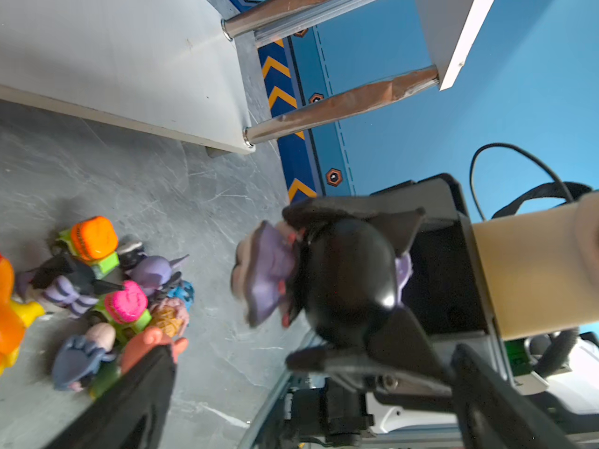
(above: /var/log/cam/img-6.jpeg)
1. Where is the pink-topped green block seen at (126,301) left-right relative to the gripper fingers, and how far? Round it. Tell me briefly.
Just about 6 in to the left.
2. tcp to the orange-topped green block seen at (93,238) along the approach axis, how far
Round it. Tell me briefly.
The orange-topped green block seen at (93,238): 5 in.
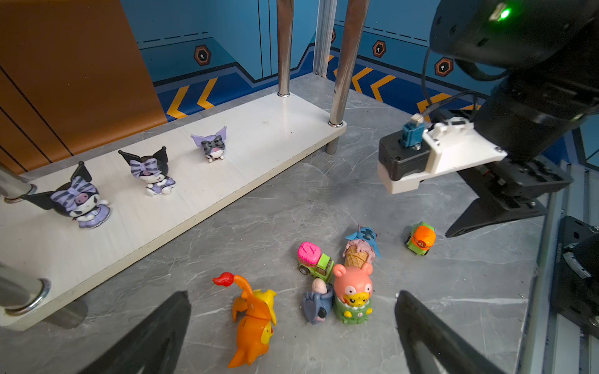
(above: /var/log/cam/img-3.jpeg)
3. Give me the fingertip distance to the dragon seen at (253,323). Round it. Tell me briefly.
About 6 in straight-line.
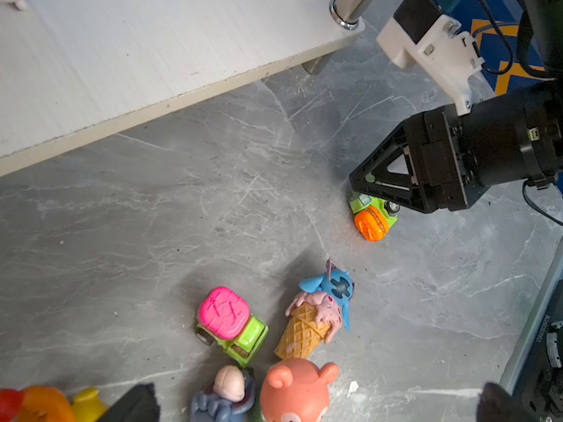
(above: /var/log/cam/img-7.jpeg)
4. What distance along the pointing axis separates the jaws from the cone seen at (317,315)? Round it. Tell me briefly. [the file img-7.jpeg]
That'd be 5 in.
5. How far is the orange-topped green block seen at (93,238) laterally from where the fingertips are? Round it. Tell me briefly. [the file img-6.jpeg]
Best guess: 6 in to the left.
